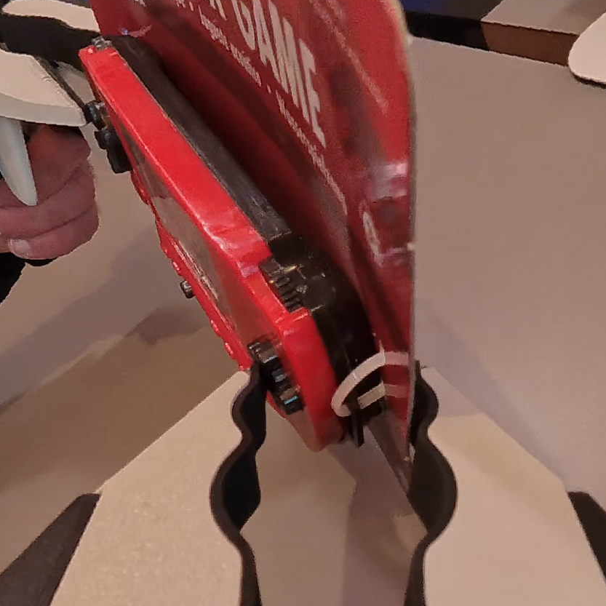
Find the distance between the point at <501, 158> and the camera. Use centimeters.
About 29.1 cm
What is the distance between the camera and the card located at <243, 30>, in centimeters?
About 12.5 cm
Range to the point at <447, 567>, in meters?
About 0.073 m
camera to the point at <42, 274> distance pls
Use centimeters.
About 56.1 cm
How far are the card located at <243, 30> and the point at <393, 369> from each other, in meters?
About 0.070 m
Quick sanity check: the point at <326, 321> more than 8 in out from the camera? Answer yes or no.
No
